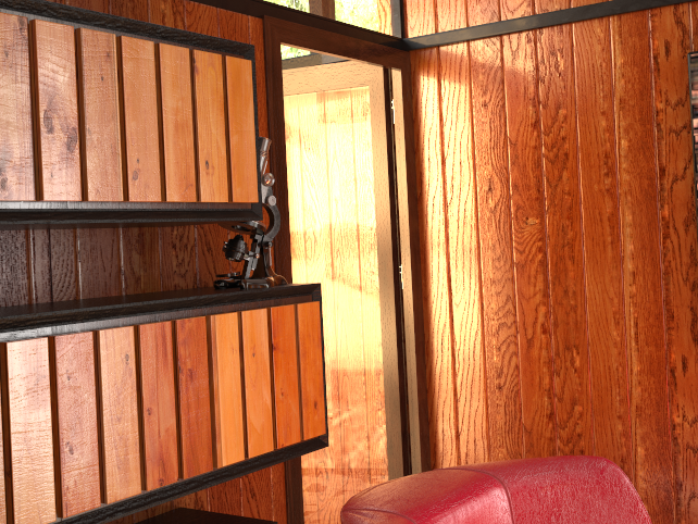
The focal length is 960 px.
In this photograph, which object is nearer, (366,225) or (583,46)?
(583,46)

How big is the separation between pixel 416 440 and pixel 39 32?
1.98m

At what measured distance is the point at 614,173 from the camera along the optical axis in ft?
9.27

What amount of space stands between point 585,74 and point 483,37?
1.21 feet

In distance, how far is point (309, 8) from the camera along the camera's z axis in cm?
283

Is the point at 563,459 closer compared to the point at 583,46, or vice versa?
the point at 563,459

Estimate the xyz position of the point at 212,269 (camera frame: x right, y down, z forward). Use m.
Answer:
(-0.34, 0.02, 2.44)

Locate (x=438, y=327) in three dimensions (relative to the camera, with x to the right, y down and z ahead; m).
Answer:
(0.30, 0.22, 3.21)

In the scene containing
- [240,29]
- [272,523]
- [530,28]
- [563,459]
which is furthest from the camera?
[530,28]

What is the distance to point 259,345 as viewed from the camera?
2095 mm

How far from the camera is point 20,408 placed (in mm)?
1614

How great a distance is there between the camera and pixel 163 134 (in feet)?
6.19

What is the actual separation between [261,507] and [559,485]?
1305mm

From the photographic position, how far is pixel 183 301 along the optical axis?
194 centimetres

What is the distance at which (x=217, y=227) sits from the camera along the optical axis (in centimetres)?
246

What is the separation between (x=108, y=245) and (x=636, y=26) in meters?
1.63

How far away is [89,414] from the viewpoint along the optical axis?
1727 mm

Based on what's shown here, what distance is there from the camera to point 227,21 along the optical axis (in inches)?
98.8

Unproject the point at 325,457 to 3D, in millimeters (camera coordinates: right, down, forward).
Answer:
(-80, 676, 3377)

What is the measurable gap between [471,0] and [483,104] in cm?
34

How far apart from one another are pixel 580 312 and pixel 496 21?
37.7 inches

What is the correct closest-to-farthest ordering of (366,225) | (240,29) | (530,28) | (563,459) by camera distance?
(563,459) → (240,29) → (530,28) → (366,225)

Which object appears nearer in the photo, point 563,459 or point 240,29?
point 563,459
